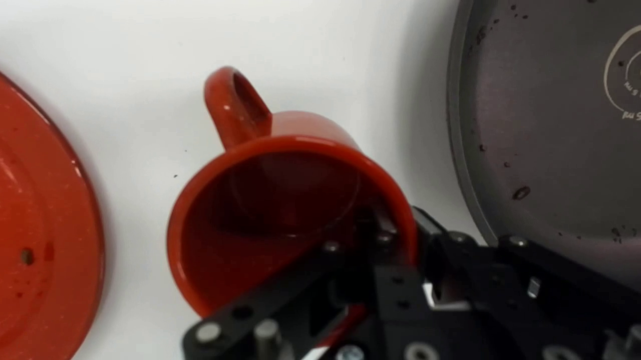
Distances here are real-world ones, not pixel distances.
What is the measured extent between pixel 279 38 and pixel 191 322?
210mm

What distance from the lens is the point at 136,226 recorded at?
0.253m

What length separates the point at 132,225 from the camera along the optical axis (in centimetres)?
25.3

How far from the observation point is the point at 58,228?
0.757 ft

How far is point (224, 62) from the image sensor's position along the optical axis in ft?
0.769

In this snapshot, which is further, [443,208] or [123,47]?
[443,208]

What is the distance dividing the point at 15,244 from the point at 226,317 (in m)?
0.236

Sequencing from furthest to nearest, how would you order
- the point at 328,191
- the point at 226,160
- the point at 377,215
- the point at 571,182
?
the point at 571,182
the point at 328,191
the point at 377,215
the point at 226,160

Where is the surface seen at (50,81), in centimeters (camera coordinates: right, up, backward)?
(-17.0, 6.3, -23.1)

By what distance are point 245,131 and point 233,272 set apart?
0.076 metres

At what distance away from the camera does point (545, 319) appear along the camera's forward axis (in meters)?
0.082

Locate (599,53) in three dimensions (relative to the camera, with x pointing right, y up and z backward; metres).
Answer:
(0.182, 0.084, -0.241)

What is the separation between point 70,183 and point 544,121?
305mm

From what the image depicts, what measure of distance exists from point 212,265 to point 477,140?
0.185 metres

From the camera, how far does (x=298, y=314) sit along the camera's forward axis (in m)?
0.098

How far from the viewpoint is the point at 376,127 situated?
0.248 m

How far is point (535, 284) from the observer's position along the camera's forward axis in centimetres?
11.0

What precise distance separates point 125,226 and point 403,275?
21.8cm

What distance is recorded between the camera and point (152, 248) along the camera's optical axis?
25.7 centimetres

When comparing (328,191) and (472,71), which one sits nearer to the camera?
(328,191)

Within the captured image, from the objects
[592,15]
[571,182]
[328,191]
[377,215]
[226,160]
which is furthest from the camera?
[571,182]

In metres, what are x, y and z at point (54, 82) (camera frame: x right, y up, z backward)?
(-0.167, 0.062, -0.231)

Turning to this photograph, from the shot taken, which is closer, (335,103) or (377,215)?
(377,215)
